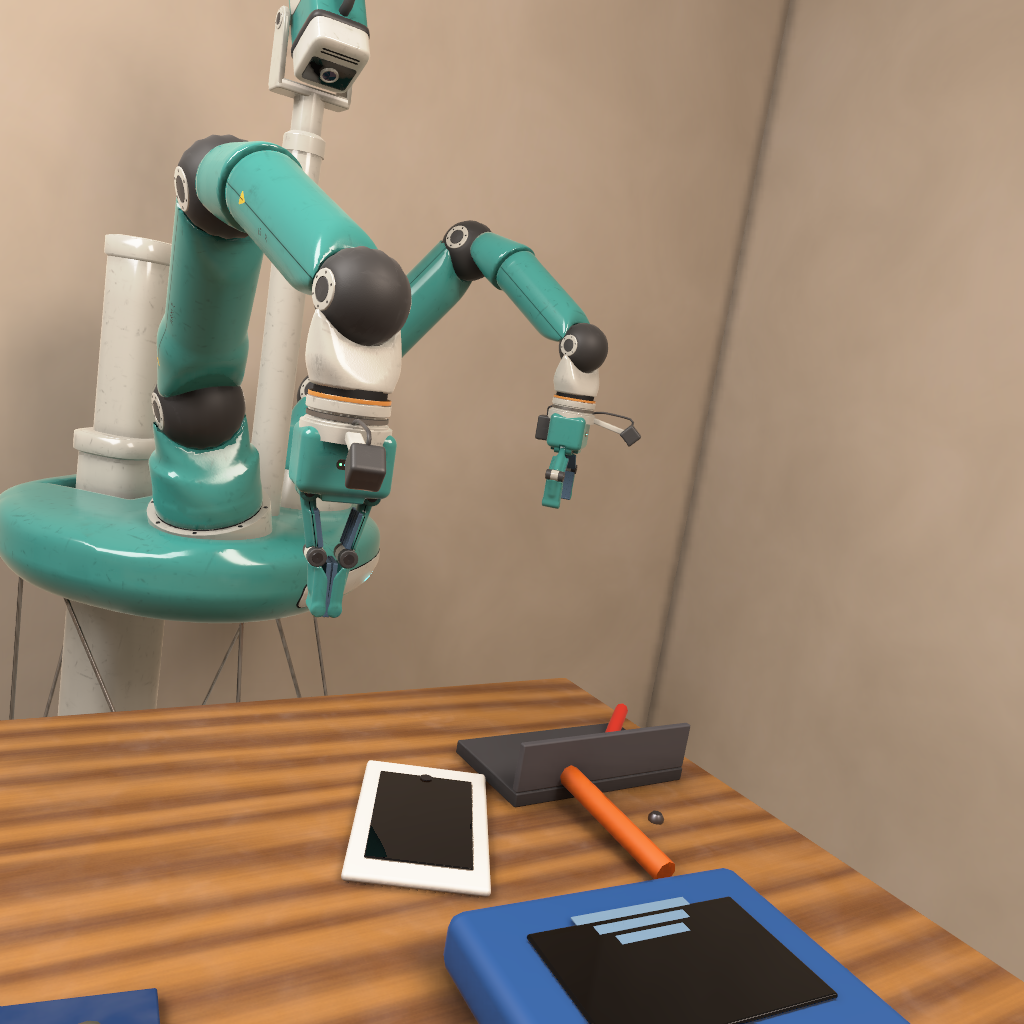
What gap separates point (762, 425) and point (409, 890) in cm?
174.2

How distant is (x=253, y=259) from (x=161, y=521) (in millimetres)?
402

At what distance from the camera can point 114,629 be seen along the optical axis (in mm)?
1340

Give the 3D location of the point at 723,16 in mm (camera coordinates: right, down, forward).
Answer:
(498, -1166, 2106)

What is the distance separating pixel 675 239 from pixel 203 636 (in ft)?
4.667

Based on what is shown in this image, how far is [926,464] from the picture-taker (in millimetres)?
1851

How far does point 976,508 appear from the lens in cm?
175.9

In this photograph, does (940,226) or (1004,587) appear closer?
(1004,587)

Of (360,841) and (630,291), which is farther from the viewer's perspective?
(630,291)

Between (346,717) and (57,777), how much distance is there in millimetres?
305

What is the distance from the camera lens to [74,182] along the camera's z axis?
149.0cm

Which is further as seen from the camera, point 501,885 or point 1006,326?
point 1006,326

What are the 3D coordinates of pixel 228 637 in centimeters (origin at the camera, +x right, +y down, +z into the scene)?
(-57.5, 25.5, 181.6)

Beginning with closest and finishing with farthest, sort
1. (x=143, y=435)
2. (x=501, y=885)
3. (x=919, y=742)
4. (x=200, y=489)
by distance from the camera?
1. (x=501, y=885)
2. (x=200, y=489)
3. (x=143, y=435)
4. (x=919, y=742)

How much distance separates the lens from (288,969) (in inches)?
23.68

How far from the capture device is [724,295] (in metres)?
2.310

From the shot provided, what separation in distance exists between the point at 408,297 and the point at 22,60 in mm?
1169

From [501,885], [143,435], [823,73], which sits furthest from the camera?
[823,73]

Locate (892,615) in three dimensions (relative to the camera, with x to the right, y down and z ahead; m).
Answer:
(0.809, 0.220, 1.901)

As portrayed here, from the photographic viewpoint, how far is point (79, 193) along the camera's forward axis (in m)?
1.498

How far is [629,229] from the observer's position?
6.906ft

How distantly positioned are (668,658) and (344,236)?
1.974 metres

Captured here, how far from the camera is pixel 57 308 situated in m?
1.520
